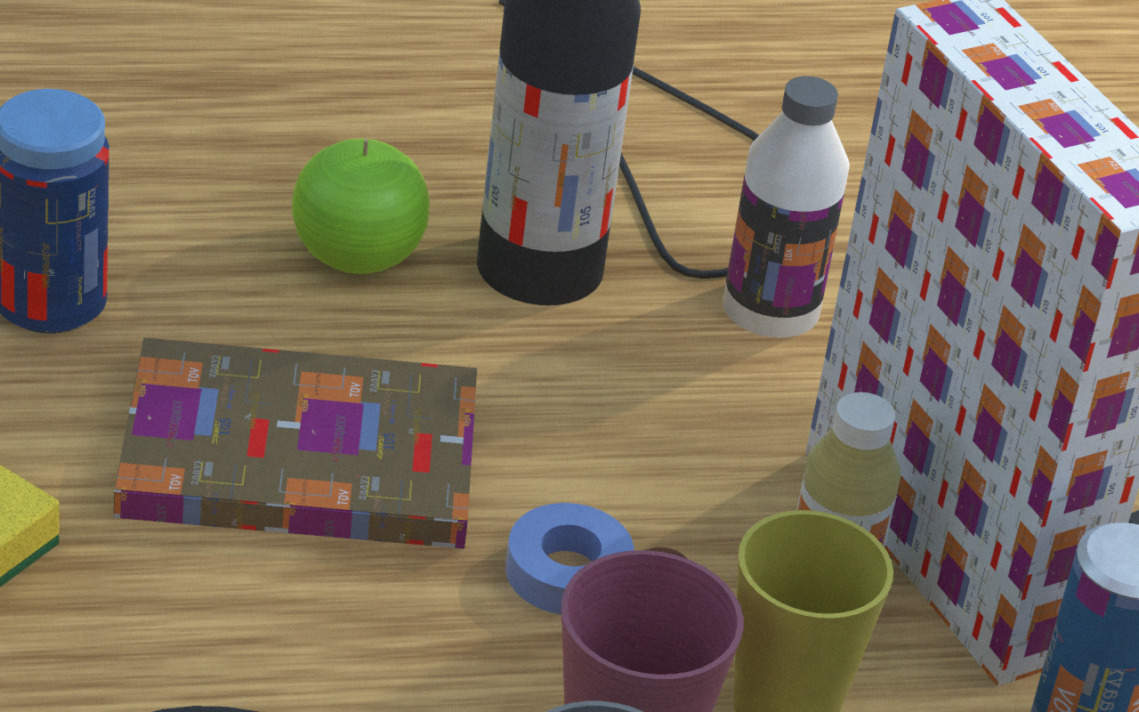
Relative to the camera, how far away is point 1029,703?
63.73 inches

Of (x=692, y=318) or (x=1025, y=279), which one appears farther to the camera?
(x=692, y=318)

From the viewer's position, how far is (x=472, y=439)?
170.3 centimetres

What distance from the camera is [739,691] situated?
1.576 meters

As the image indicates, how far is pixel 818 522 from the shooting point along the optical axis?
156.5cm

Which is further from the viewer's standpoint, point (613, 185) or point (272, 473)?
point (613, 185)

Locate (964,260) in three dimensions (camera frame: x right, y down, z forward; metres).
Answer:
(0.197, -0.048, 1.562)

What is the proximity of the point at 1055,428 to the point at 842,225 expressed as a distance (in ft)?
1.391

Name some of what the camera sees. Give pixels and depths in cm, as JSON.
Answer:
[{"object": "book", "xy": [298, 443], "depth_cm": 168.6}]

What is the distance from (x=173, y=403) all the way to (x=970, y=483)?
1.422 feet

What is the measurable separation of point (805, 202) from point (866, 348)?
0.134 metres

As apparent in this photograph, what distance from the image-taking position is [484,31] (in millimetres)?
2048

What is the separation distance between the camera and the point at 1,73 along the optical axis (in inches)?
76.97

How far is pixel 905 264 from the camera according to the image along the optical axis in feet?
5.290

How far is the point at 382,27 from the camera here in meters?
2.040

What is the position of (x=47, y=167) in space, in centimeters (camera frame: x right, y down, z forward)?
(-28.2, -10.2, 168.8)

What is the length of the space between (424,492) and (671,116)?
0.424 m

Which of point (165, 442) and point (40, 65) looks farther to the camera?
point (40, 65)
